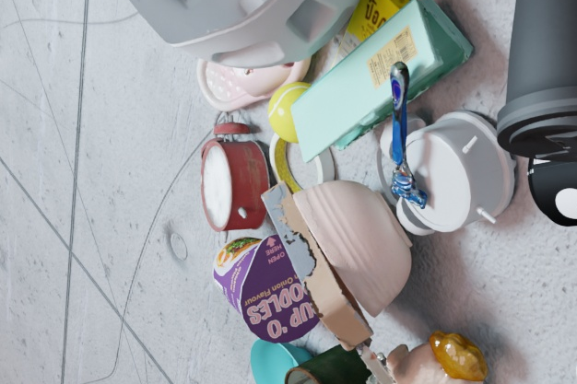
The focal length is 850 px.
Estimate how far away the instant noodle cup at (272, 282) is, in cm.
102.6
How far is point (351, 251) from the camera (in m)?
0.820
